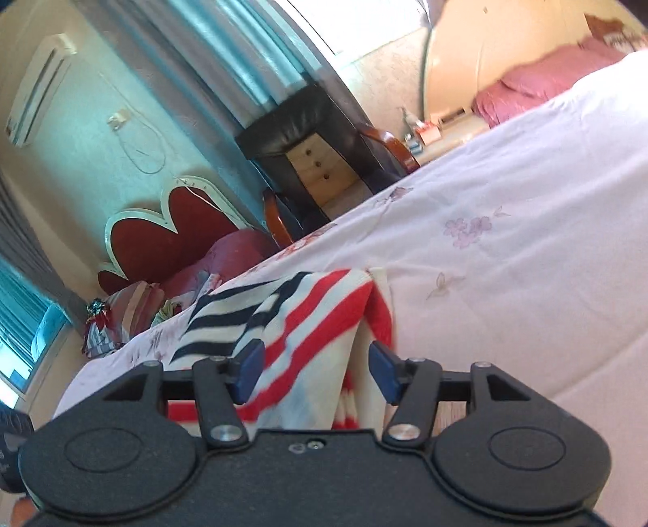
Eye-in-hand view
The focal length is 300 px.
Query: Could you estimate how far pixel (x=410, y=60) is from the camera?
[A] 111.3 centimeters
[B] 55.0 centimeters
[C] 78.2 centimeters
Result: A
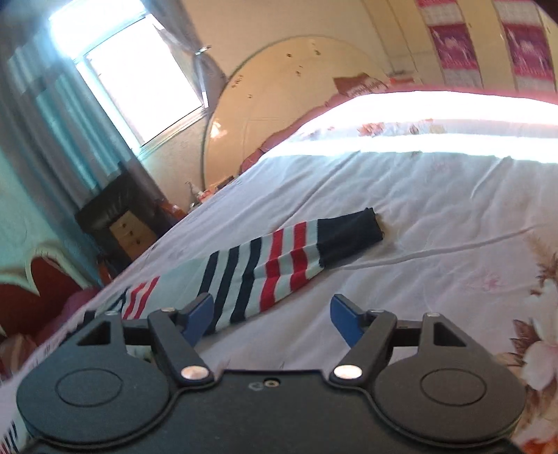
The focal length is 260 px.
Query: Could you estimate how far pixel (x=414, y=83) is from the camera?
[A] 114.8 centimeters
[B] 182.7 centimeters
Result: B
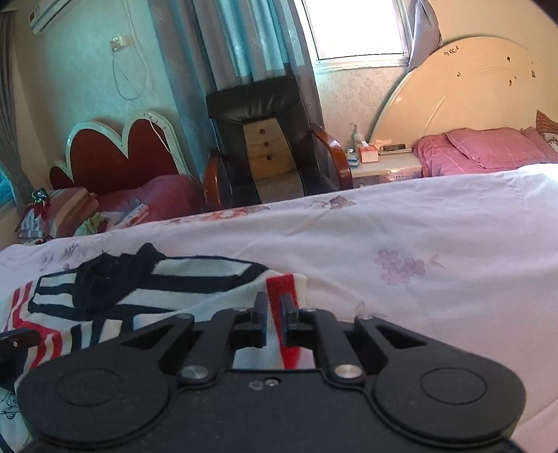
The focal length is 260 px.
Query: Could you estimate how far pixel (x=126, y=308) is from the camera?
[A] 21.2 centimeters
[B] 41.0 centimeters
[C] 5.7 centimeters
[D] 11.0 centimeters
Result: A
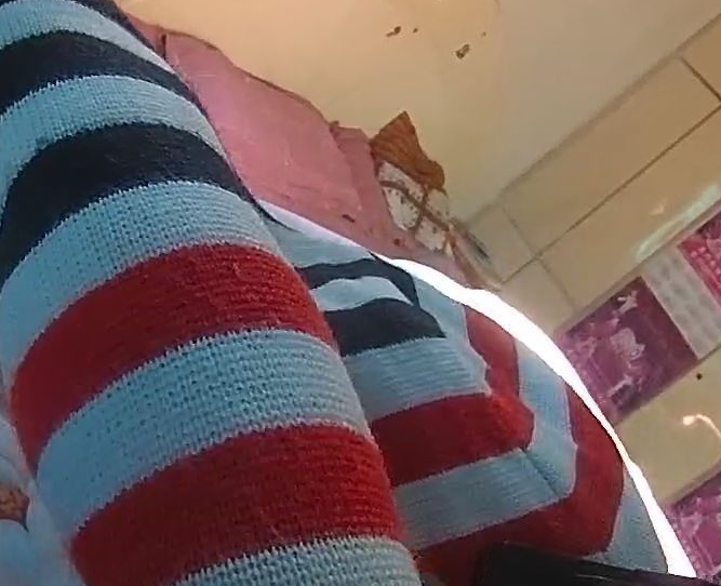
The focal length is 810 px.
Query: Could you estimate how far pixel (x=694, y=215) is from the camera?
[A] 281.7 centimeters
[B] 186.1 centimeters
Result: A
